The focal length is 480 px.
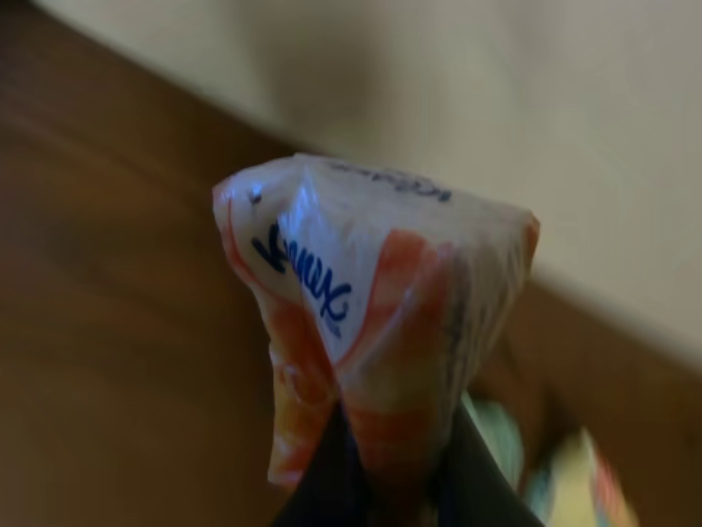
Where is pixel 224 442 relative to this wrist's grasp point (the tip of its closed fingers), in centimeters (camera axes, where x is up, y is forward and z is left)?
(-5.9, 15.9, 7.3)

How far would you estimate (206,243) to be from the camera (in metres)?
0.265

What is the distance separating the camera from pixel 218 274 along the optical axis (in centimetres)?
26.5

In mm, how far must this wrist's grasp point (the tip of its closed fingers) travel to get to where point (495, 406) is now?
293

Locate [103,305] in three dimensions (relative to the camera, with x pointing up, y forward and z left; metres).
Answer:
(-0.020, 0.235, 0.118)

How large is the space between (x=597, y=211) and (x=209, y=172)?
272 mm

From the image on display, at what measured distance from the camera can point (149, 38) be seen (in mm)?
248

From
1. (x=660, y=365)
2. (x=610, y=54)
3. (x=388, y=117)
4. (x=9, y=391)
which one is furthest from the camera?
(x=660, y=365)

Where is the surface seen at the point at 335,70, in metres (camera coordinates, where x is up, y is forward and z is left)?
(0.104, 0.256, 0.008)

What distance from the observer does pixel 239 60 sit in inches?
10.02

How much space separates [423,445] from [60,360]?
210 millimetres

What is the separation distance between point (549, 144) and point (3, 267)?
0.962ft

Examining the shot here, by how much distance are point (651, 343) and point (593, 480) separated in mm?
225

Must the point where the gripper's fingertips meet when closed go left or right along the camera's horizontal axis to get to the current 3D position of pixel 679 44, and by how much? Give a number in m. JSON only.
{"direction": "right", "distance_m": 0.160}

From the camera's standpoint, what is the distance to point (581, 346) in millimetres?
424

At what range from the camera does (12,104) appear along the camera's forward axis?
22.9 cm

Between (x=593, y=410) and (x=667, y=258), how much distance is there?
152 millimetres

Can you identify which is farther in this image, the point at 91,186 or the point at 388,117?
the point at 388,117

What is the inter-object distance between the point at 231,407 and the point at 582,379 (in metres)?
0.320

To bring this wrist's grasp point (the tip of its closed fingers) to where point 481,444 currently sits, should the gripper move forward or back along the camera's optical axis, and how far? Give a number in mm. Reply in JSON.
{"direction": "back", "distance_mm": 25}

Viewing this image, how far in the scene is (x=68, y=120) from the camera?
0.784 feet

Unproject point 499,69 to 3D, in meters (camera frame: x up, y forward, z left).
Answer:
(0.103, 0.245, -0.079)

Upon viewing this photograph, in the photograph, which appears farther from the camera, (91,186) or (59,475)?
(91,186)

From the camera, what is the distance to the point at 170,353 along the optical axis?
9.71 inches

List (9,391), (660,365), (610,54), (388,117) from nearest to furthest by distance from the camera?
(9,391), (610,54), (388,117), (660,365)

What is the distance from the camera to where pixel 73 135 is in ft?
0.786

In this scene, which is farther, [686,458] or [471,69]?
[686,458]
